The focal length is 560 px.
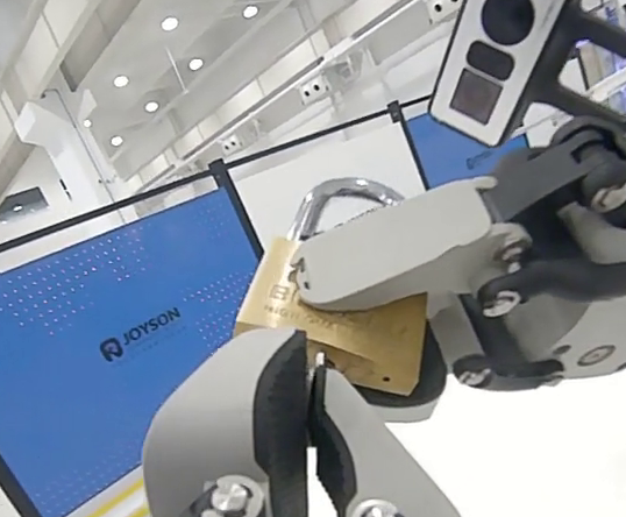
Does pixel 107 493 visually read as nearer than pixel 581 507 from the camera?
No

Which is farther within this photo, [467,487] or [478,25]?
[467,487]

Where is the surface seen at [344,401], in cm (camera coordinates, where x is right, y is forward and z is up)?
(0.6, 10.6, -2.7)

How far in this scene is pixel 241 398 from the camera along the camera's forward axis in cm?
9.7

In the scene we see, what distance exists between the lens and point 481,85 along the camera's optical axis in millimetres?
220

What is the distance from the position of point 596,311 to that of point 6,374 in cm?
218.4

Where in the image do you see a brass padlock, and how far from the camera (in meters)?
(383, 342), 0.133 meters

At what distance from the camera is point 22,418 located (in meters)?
1.942

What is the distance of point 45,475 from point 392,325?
7.234 feet

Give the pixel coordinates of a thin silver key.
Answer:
(317,361)

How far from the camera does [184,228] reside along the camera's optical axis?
99.86 inches

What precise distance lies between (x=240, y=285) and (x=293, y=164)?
2.413ft

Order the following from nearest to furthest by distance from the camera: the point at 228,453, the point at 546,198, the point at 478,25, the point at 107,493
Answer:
1. the point at 228,453
2. the point at 546,198
3. the point at 478,25
4. the point at 107,493

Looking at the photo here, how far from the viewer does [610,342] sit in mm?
162

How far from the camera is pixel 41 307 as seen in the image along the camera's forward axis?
207.9 centimetres

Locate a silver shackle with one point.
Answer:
(344, 200)

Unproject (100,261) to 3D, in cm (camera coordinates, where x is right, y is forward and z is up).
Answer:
(-84.3, 226.6, -1.2)

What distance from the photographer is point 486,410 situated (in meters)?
0.547

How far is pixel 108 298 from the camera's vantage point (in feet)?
7.369

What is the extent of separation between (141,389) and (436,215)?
2.296 m
